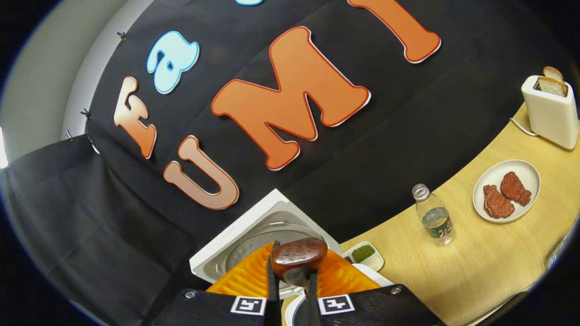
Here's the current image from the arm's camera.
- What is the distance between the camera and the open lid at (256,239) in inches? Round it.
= 11
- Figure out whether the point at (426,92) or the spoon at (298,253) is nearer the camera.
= spoon at (298,253)
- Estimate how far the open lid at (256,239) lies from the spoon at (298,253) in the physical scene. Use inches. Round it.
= 8
